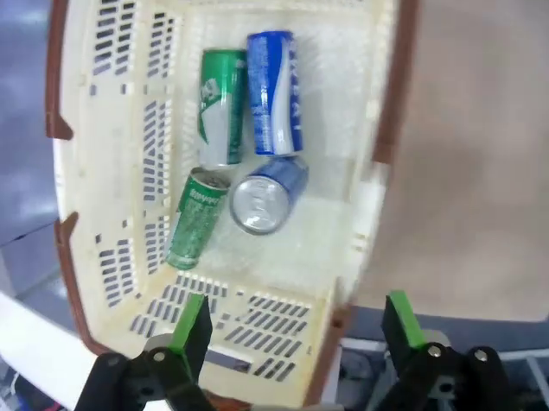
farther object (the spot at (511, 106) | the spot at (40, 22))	spot at (40, 22)
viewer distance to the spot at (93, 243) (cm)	27
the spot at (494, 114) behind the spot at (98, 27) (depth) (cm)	8
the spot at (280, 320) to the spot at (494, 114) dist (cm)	36
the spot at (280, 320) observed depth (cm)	37
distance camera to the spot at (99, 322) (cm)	29
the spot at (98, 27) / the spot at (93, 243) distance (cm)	20
